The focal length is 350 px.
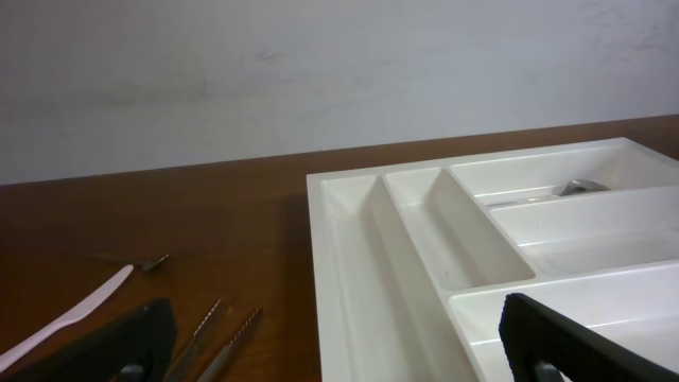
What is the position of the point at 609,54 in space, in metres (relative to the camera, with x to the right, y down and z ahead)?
(0.473, -0.243, 0.600)

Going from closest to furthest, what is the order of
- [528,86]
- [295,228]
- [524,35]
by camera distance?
[295,228] < [524,35] < [528,86]

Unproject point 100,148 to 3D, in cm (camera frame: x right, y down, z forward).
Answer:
(-40.9, -7.5, 58.0)

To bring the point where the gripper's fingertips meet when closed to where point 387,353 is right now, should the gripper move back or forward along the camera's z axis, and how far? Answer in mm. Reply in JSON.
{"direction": "forward", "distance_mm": 176}

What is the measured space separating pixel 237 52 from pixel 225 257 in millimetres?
330

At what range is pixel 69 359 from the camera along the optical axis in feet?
0.201

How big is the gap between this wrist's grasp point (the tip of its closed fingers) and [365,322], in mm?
220

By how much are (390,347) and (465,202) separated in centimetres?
17.9

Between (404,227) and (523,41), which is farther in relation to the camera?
(523,41)

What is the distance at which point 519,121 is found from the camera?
0.640m

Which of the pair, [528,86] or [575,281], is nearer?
[575,281]

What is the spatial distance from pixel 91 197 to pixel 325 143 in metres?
0.383

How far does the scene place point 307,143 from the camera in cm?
61.8

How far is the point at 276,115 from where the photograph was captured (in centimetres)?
58.8

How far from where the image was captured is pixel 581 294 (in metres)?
0.261

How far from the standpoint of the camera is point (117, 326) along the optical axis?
7.4 cm

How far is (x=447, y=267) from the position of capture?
0.348m

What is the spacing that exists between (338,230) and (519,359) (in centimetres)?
32.9

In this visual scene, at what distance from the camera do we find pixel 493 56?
58.2cm

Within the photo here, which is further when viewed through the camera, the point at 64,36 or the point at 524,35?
the point at 524,35

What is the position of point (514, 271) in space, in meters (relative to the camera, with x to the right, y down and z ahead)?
(0.147, 0.067, 0.291)

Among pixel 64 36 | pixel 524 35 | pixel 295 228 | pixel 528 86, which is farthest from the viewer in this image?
pixel 528 86

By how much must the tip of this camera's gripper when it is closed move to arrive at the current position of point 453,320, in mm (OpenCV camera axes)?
(78, 54, 140)

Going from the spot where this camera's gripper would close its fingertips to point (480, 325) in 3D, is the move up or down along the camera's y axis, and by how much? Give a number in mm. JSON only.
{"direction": "down", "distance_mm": 69}

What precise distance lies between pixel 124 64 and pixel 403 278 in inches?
20.52

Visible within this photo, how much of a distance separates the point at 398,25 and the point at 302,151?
26.0cm

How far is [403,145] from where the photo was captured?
0.618 meters
